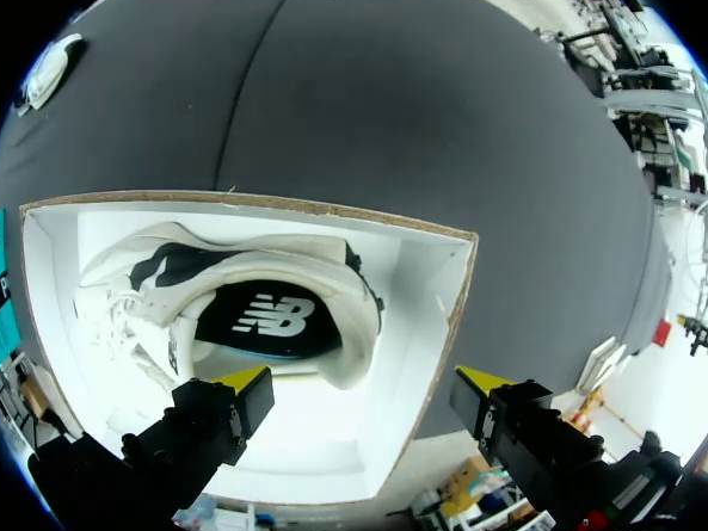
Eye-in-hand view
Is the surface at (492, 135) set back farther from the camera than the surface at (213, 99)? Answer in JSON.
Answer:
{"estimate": true}
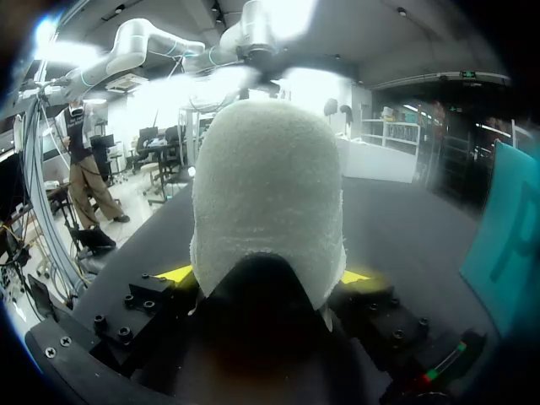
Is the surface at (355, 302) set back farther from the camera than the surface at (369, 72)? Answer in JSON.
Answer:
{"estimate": false}
